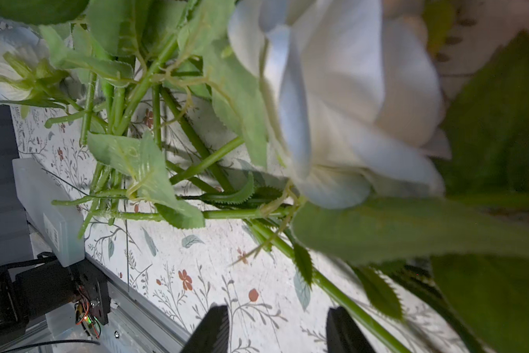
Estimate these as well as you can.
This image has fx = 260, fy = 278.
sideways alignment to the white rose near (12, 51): 0.273 m to the left.
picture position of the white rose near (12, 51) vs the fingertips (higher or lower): Higher.
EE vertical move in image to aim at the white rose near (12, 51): Up.
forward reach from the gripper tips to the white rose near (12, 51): 0.222 m.
